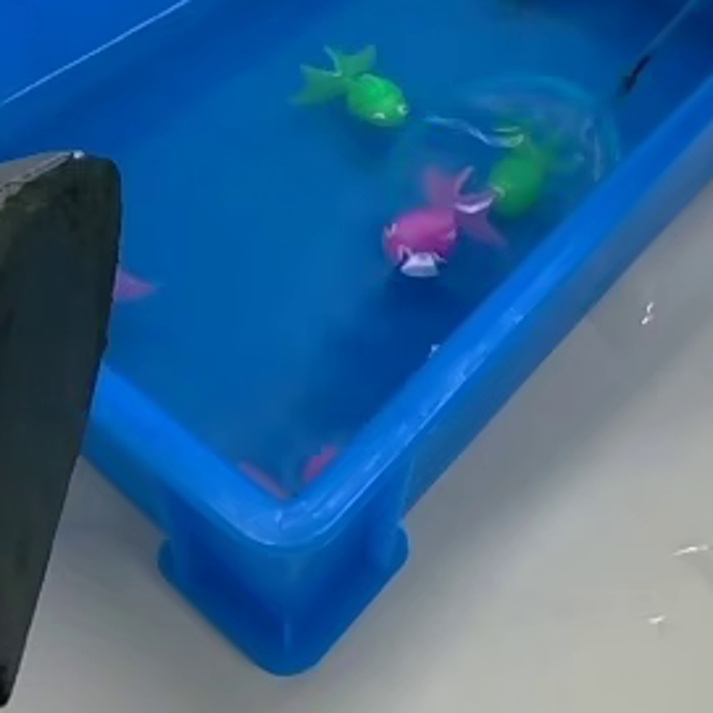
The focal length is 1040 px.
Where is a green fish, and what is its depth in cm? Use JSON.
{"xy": [372, 98], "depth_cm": 32.4}
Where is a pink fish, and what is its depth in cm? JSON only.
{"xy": [419, 238], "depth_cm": 28.9}
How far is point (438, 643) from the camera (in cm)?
23.1
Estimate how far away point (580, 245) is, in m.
0.23
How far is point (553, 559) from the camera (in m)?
0.25
